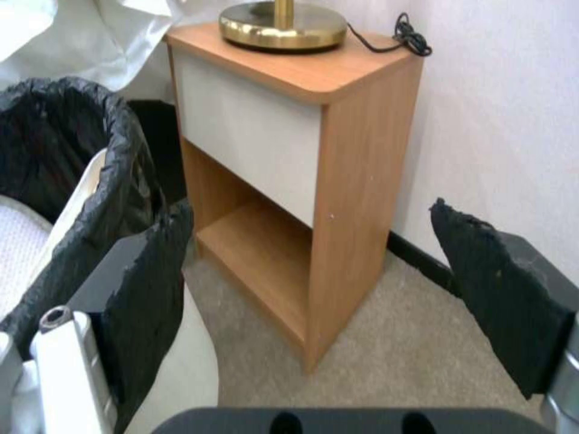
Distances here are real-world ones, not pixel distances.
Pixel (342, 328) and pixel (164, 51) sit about 58.2 centimeters from each other.
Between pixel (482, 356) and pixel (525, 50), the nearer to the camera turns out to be pixel (525, 50).
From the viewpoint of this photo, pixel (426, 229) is 74.9 centimeters away.
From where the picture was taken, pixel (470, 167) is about 62.7 centimeters away.
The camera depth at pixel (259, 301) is 64.3 centimeters.
